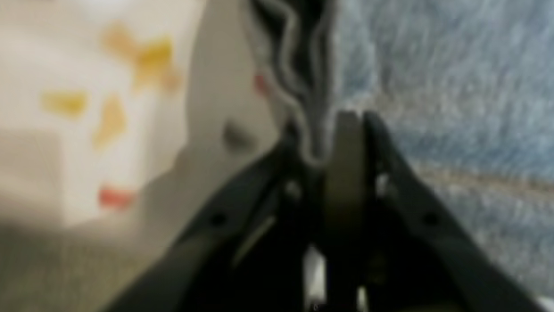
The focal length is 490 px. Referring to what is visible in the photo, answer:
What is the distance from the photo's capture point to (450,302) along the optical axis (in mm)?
68

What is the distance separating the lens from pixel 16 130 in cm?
12.6

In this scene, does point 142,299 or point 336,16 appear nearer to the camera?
point 142,299

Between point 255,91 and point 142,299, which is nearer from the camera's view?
point 142,299

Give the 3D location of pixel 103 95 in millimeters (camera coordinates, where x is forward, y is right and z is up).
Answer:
(130, -43, 15)

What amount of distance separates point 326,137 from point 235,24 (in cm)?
4.2

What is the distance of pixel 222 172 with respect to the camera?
13.5 centimetres

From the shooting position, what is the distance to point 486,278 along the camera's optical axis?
0.069 metres

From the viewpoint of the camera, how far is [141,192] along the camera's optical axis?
0.131 m

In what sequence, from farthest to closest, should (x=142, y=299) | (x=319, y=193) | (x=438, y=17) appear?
(x=438, y=17) → (x=319, y=193) → (x=142, y=299)

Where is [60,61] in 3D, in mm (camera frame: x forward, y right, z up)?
(128, -53, 24)

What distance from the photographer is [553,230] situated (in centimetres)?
13.3

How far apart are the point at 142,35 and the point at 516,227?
11.5 cm

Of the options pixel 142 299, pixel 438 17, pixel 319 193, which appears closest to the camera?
pixel 142 299

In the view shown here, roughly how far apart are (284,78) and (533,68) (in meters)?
0.068

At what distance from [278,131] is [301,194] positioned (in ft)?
0.121

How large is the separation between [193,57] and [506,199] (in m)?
0.095

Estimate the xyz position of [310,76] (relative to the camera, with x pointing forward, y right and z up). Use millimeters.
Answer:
(123, 9, 20)

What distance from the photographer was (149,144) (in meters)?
0.131

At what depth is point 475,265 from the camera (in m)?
0.073

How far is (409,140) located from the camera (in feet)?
0.422

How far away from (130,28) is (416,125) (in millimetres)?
78

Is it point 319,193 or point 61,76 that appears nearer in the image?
point 319,193
